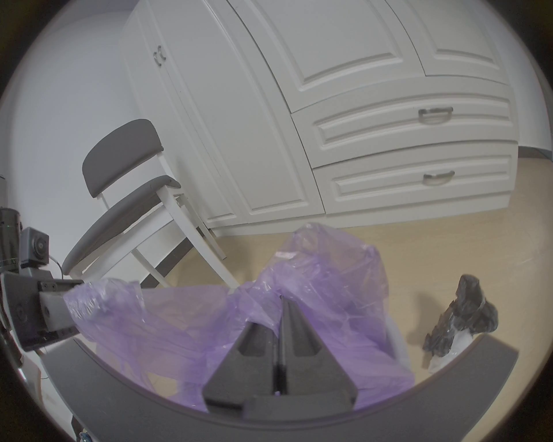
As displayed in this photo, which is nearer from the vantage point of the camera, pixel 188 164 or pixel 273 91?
pixel 273 91

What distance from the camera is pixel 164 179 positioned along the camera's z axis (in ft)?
0.833

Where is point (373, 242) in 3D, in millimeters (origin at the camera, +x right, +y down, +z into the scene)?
(324, 70, 442)

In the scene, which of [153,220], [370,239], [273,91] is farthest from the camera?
[370,239]

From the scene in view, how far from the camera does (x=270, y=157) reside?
0.498 meters

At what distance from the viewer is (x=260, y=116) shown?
41.8cm

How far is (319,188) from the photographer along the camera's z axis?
0.499m

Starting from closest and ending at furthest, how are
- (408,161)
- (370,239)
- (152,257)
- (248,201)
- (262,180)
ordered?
1. (408,161)
2. (370,239)
3. (262,180)
4. (248,201)
5. (152,257)

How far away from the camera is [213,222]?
908 millimetres

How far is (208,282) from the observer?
622 mm

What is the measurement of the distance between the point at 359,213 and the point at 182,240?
1.150m

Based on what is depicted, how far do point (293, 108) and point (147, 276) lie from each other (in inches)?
46.85

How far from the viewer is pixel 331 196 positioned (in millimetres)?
501

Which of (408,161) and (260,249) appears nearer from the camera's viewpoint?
(408,161)

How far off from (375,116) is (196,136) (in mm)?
672

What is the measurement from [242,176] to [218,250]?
0.388 metres

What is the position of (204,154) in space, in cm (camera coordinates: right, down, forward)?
(-32.9, -30.5, 60.3)

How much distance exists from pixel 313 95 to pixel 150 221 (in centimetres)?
50.7

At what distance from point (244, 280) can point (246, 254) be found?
164 millimetres

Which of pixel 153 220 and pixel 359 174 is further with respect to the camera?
pixel 359 174

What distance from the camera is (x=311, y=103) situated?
1.123 feet

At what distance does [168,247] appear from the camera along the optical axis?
919 mm

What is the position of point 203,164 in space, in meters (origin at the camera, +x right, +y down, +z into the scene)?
(-0.344, -0.273, 0.637)
